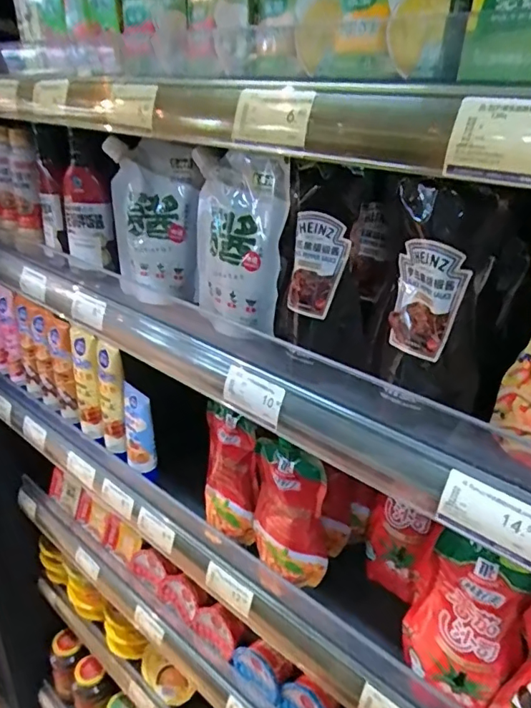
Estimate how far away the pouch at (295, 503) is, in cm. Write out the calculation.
Edges: (290, 443), (290, 583)
Actual span ≈ 14.0 cm
Span in pixels = 583 - 443 = 140 px
Focal length ≈ 510 px
Depth = focal length · actual span / span in pixels = 510 · 14.0 / 140 = 51.0 cm
